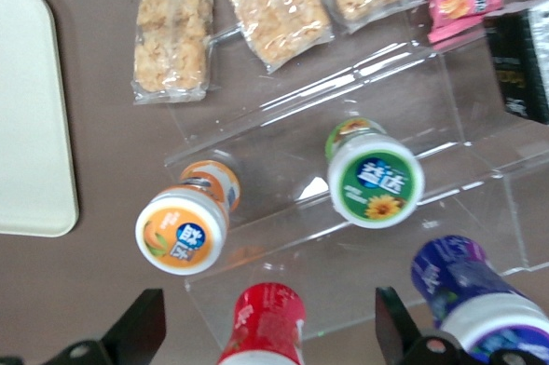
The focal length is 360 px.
1. In a selfie-style mirrored version of this photo, is the cream tray at 26,111 on the right side?
yes
2. If the robot finishes with the orange-lidded bottle at 182,230 and moves on to the green gum at 376,179, is its sideways motion in the image to the right or left?
right
3. Which way should the gripper drift, left or right, to bump into the green gum at 376,179?
right
4. Suppose a camera move to centre the orange-lidded bottle at 182,230 is too small. Which side of centre will the orange-lidded bottle at 182,230 still be on, left or right?
left
5. Suppose the lens faces south horizontally: is the cream tray at 26,111 more to the west or east of the image centre?
east
